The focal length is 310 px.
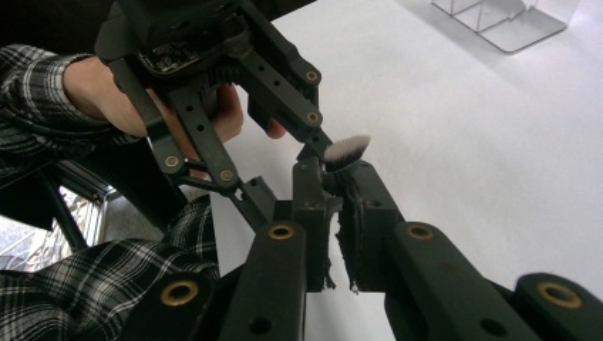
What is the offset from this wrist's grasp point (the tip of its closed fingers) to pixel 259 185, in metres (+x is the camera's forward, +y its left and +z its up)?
(0.031, 0.028, -0.001)

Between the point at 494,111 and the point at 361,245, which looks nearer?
the point at 361,245

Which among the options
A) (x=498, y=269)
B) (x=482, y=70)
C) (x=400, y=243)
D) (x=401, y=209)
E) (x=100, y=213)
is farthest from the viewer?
(x=100, y=213)

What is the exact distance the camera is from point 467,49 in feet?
0.968

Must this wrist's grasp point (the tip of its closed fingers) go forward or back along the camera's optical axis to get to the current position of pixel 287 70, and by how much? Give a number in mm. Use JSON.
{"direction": "forward", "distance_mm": 45}

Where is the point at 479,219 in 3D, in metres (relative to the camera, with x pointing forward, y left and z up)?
(0.206, -0.120, -0.033)

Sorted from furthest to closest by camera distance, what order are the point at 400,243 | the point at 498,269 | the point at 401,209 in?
the point at 401,209 > the point at 498,269 > the point at 400,243

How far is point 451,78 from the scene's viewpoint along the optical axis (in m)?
0.281

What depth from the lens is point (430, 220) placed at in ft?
0.706

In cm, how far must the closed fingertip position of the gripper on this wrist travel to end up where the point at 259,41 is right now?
9.2

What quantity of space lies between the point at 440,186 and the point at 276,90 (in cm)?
14.8

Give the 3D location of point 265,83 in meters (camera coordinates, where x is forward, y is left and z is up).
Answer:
(0.149, 0.017, 0.042)

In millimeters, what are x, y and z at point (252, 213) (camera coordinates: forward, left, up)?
(142, 22, -20)

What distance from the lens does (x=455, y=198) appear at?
219 mm

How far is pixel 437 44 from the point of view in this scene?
1.019 feet

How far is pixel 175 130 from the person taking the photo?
145 millimetres

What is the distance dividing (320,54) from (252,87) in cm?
22.6

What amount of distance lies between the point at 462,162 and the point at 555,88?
0.100 metres

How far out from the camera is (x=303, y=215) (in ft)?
0.260

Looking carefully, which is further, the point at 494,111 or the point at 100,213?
the point at 100,213

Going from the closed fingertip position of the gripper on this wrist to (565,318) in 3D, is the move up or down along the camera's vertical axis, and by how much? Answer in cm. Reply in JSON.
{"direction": "down", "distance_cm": 1.7}

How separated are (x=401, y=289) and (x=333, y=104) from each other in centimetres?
25.8

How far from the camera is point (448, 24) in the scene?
0.322m

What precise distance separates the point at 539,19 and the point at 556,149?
148 mm

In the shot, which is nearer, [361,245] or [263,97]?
[361,245]

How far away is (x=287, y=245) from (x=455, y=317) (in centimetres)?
3.4

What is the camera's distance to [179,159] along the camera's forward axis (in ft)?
0.432
